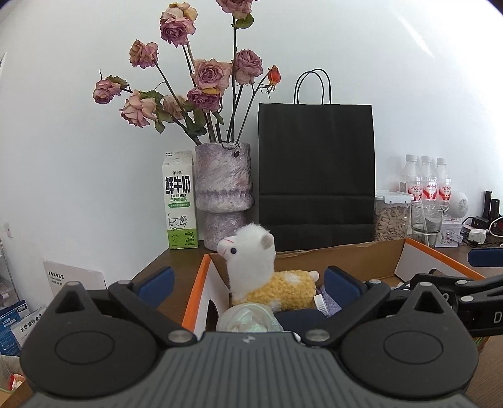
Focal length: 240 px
With an aperture of 1.3 inches, is the gripper wide enough for the milk carton at [177, 166]? No
With the white plush alpaca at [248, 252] as the fixed target, is the black paper bag at [317, 167] moved down or up in the image? down
one word, left or right: which side of the milk carton at [177, 166] is the black paper bag at [317, 167] on in the picture? right
With the black paper bag at [317, 167] as reference, answer right or left: where is the box at [395, 261] in the image? right
Down or up in the picture: which way must the milk carton at [177, 166] go to end up at the white plush alpaca? down
Looking from the milk carton at [177, 166] in the image, is the box at [395, 261] up or down? down
For the milk carton at [177, 166] to reach the white plush alpaca, which depth direction relative to the camera is needed: farther or closer? closer
